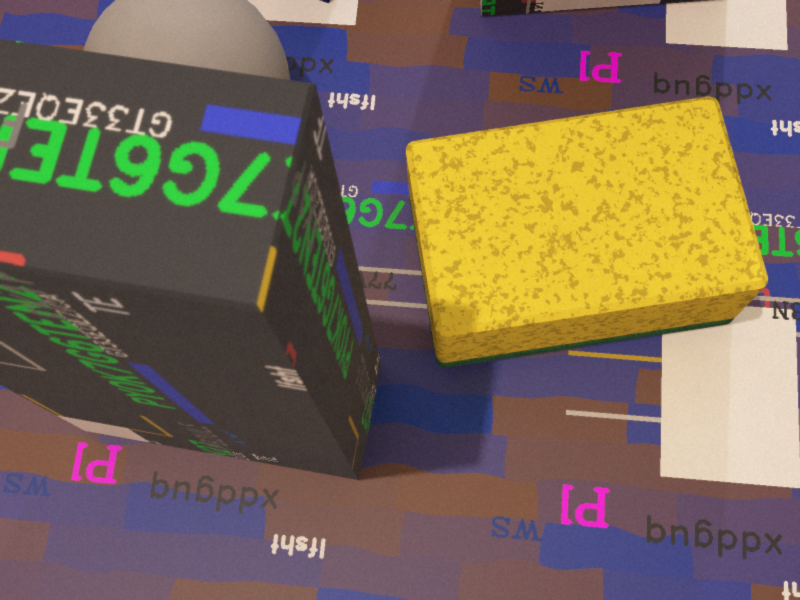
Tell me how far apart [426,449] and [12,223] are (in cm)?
19.0

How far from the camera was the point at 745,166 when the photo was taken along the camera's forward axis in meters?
0.344

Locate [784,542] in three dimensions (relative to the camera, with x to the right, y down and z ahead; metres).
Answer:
(0.118, 0.074, 0.305)

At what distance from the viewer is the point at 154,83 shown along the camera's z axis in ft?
0.516

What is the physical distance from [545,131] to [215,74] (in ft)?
0.550

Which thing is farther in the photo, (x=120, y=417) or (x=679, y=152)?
(x=679, y=152)

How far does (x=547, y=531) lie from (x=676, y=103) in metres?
0.138

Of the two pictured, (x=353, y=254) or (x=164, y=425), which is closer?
(x=353, y=254)

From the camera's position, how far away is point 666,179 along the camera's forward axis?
0.300m

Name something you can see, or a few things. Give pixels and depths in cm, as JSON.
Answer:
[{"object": "sponge", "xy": [581, 231], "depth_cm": 29.6}]

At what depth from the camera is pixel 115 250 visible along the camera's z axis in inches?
5.85

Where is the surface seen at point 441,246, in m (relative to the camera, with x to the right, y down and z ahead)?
(0.012, -0.016, 0.296)

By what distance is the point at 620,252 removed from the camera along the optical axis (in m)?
0.294

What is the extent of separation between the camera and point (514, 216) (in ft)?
0.979

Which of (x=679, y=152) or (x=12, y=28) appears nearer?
(x=679, y=152)

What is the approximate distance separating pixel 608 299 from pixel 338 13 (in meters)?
0.157

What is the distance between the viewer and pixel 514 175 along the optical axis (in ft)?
0.993

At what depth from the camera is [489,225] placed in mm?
298
